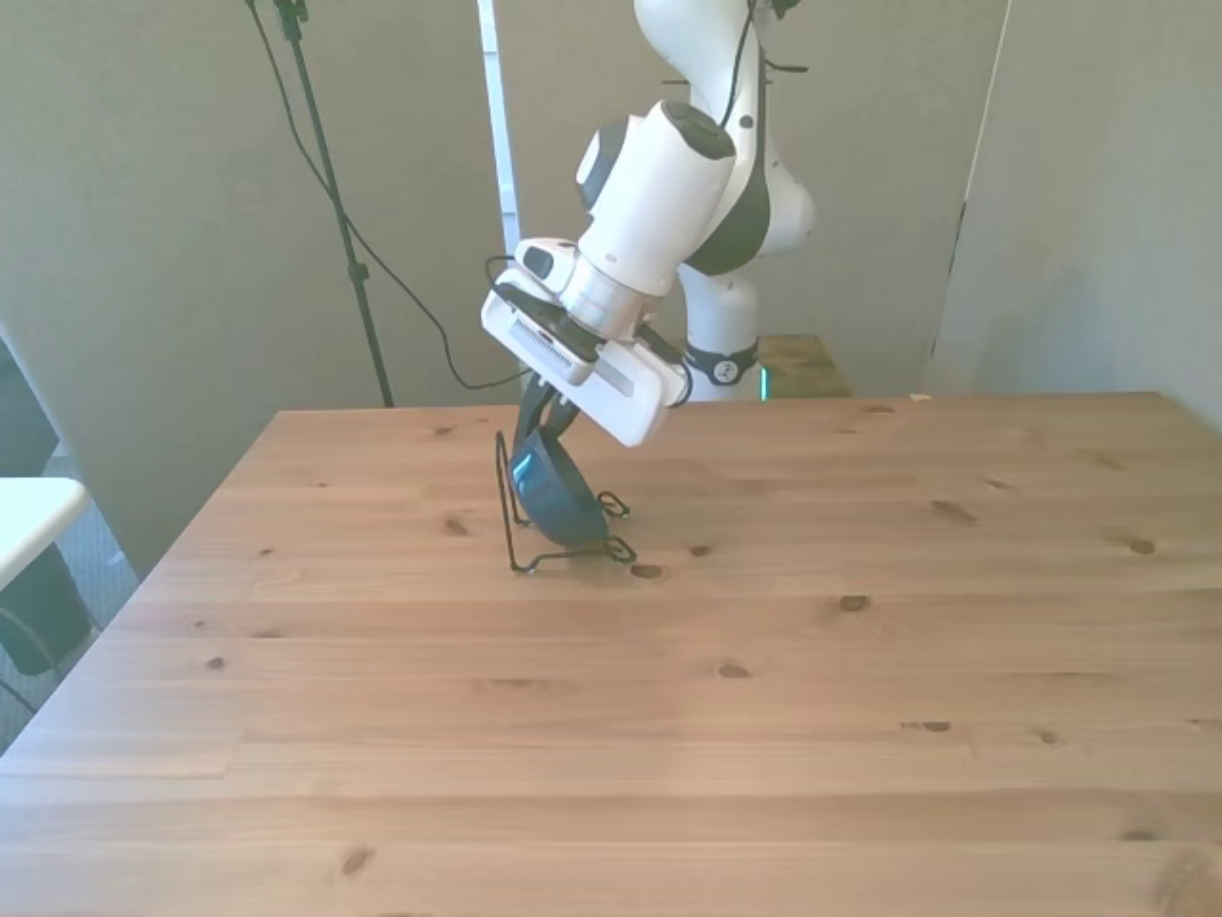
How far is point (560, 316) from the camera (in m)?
0.650
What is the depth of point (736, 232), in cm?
66.7
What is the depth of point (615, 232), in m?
0.586
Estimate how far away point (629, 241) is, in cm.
58.4
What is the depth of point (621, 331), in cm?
62.7
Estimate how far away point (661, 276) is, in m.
0.608
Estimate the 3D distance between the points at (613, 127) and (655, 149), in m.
0.097
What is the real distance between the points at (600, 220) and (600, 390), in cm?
14.4
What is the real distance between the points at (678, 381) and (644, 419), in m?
0.044
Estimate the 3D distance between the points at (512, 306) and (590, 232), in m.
0.114
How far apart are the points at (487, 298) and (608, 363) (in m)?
0.135
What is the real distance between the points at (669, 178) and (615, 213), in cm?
4.9
